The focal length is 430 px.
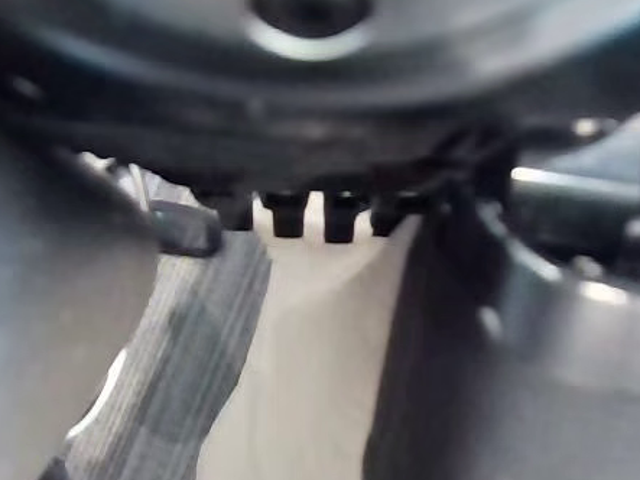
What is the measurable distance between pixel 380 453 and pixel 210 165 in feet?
0.172

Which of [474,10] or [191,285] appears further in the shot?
[191,285]

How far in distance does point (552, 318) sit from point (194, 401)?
0.621 meters

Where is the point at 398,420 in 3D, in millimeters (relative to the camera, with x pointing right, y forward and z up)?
(12, 64, -27)

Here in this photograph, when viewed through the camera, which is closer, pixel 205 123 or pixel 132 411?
pixel 205 123

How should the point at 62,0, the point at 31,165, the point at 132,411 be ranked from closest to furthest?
the point at 62,0 → the point at 31,165 → the point at 132,411

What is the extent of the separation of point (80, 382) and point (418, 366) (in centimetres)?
6.0

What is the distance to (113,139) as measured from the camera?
0.199 ft

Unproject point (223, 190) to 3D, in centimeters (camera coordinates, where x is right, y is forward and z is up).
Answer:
(-1.8, 7.9, 0.9)

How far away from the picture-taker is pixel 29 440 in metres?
0.068

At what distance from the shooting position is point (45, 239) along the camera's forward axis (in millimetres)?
66

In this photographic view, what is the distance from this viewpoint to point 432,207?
6.7cm

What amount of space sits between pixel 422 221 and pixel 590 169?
2.4 cm

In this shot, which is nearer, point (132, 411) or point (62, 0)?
point (62, 0)

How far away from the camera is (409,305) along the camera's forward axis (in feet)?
0.219

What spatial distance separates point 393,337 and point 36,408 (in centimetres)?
5.9

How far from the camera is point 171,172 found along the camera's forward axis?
7.3 cm

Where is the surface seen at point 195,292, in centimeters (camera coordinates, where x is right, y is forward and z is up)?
(-16.9, 58.1, -7.3)

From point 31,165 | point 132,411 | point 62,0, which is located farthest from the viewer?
point 132,411

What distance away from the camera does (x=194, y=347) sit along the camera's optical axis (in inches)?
23.10

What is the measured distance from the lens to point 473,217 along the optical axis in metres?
0.056

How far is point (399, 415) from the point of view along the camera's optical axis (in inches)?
2.54
